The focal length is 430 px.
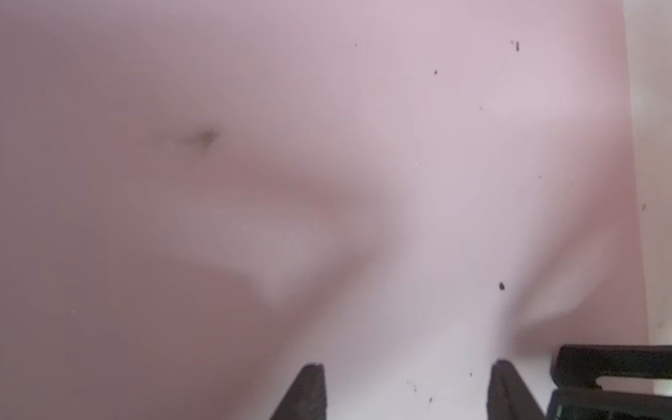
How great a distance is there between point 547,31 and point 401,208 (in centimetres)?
9.6

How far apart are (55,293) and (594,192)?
0.19 meters

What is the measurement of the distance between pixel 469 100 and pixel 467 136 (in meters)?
0.01

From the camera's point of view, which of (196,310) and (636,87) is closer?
(196,310)

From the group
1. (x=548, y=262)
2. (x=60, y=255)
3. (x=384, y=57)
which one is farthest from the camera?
(x=548, y=262)

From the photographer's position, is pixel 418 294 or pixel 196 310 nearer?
pixel 196 310

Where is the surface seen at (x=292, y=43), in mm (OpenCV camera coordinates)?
(-13, -47, 129)

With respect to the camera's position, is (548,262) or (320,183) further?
(548,262)

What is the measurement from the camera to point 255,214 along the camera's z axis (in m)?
0.13

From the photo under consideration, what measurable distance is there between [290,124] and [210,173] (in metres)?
0.03

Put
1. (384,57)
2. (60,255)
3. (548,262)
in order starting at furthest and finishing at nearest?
(548,262)
(384,57)
(60,255)

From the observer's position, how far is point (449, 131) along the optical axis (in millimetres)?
147

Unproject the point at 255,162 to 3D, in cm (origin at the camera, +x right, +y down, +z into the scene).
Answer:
(-2.2, -1.3, 12.9)

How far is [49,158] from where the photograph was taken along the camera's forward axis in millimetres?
113

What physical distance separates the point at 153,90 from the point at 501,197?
11.9 centimetres

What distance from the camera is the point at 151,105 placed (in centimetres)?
11.9

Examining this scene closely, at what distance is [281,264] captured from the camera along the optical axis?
135 millimetres

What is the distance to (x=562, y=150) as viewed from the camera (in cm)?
16.6

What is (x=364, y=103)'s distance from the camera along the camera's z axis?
0.450ft

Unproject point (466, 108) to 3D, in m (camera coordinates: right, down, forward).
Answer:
(0.048, -0.034, 0.149)

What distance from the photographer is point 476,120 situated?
5.93 inches

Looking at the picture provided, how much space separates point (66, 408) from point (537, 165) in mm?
160

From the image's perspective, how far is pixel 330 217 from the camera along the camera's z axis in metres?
0.14
